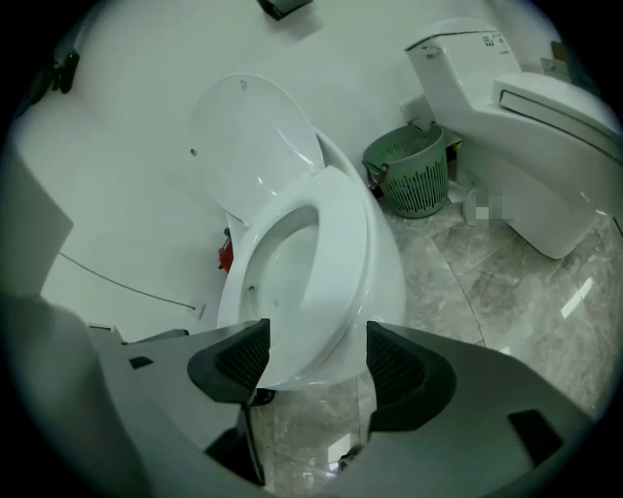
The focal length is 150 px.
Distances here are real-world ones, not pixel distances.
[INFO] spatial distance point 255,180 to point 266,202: 0.074 m
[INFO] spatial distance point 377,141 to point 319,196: 0.586 m
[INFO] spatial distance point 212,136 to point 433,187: 0.746 m
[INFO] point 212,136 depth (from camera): 0.315 m
